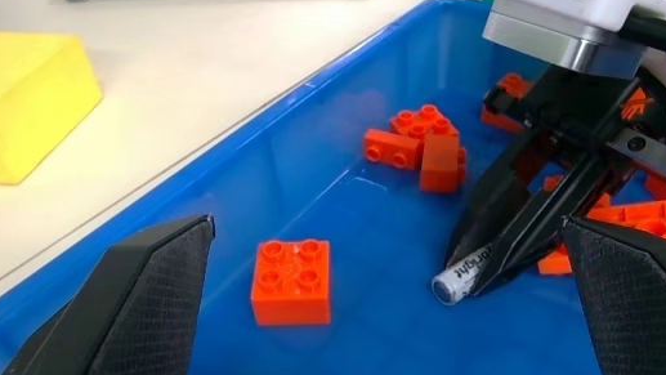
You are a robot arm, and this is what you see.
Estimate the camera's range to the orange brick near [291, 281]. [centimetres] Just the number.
20.5

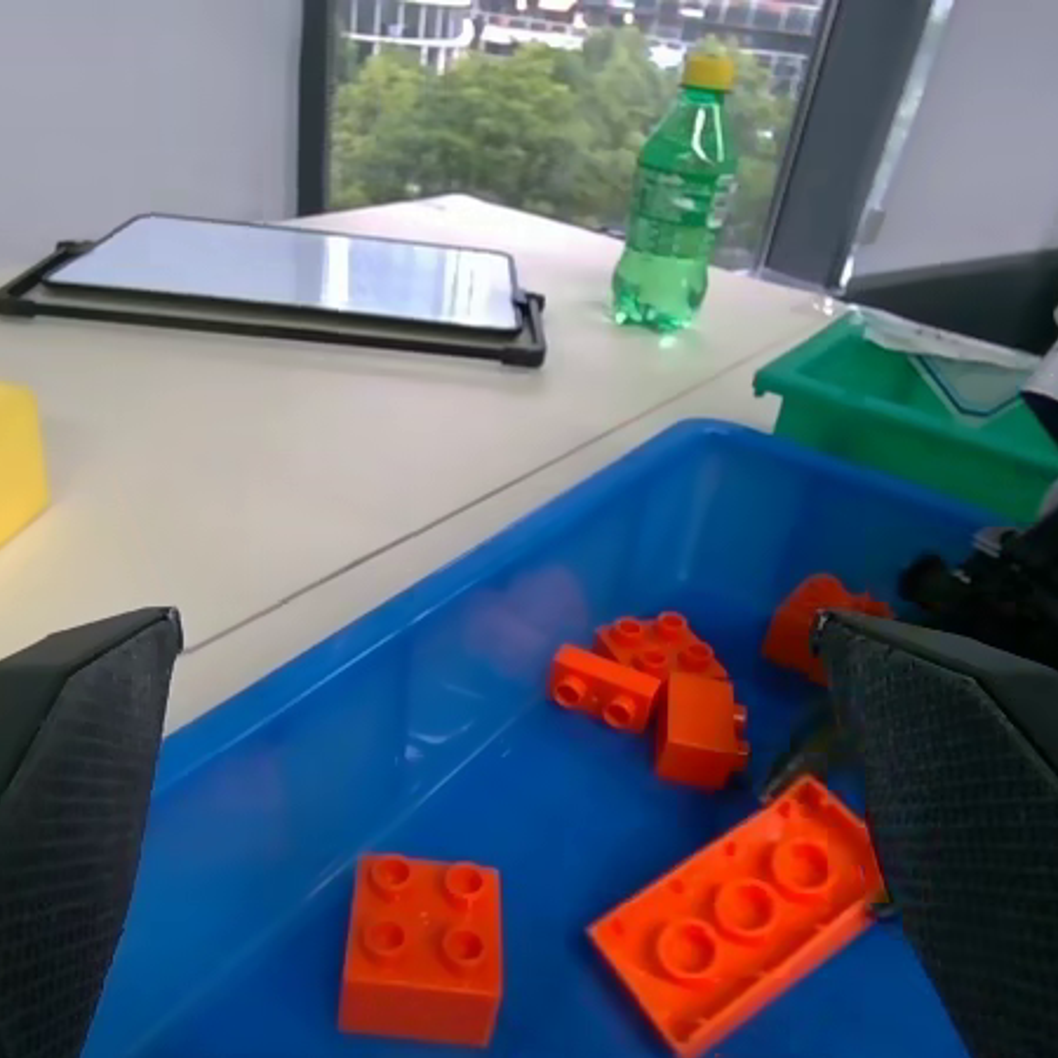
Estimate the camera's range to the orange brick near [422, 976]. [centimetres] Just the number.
17.8

